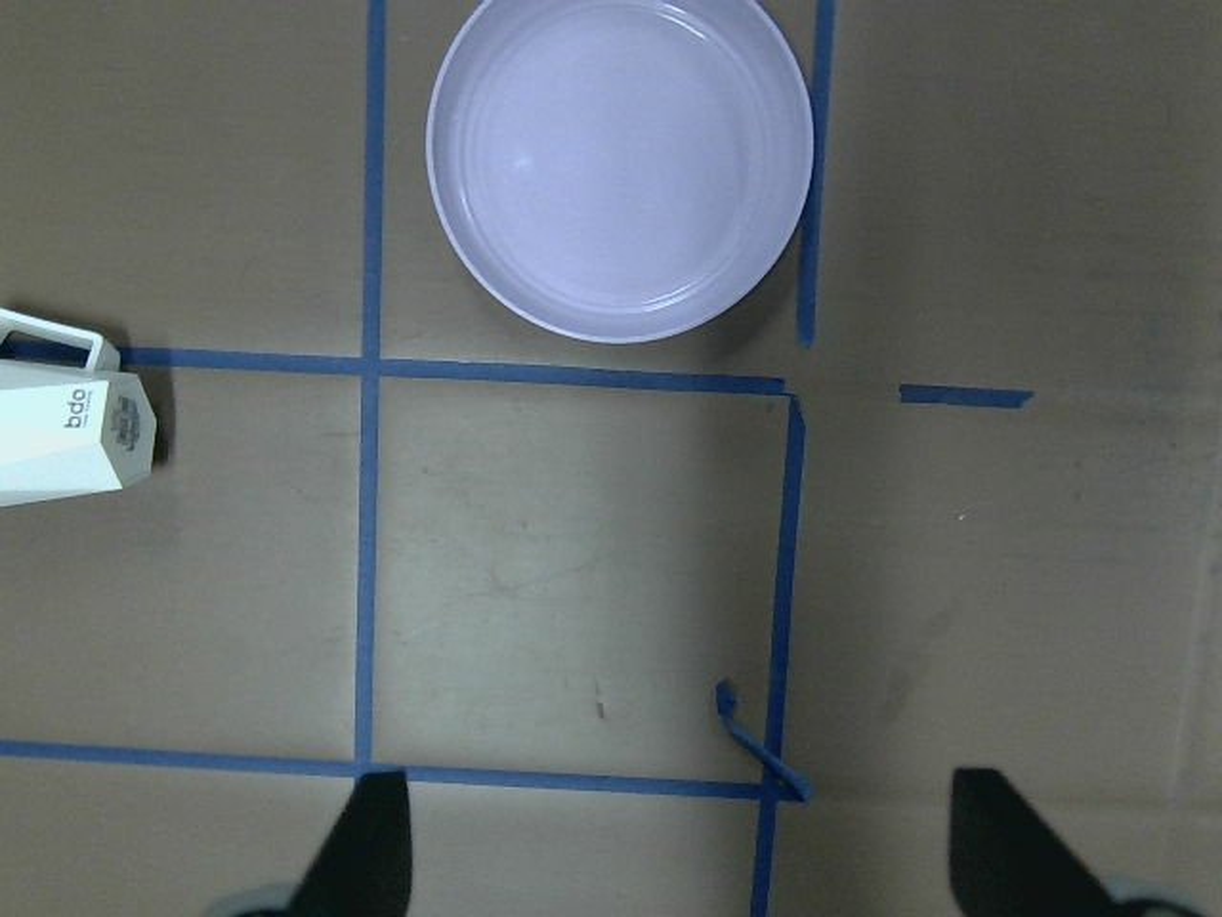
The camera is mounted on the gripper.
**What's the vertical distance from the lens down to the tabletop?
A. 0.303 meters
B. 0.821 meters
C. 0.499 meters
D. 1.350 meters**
C. 0.499 meters

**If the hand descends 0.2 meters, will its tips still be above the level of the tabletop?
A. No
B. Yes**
B. Yes

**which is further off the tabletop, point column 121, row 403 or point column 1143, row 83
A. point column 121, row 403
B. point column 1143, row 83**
A. point column 121, row 403

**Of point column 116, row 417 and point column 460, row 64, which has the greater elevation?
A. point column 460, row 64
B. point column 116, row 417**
B. point column 116, row 417

